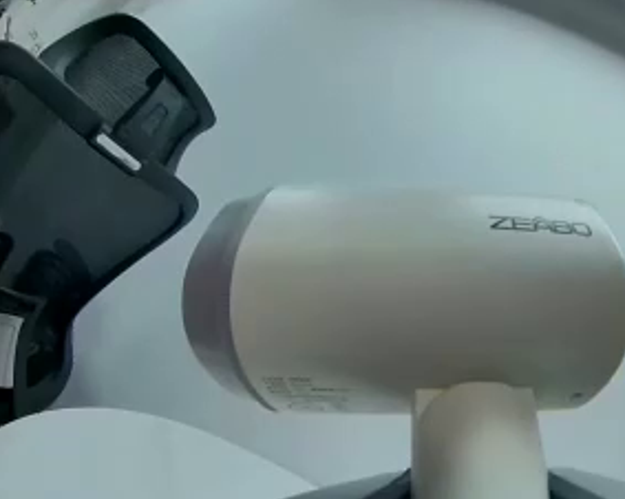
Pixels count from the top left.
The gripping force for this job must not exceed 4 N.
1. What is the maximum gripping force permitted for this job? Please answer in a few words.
4 N
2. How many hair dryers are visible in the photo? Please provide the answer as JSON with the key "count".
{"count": 1}
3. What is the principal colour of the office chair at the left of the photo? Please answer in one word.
Black
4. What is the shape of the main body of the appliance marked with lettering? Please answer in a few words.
Roughly cylindrical
5. Hey, which is nearer the camera, the spot at (478,232) or the spot at (606,460)? Answer in a sentence.
Comparing the spot at (478,232) and the spot at (606,460), the smaller distance from the camera belongs to the spot at (478,232).
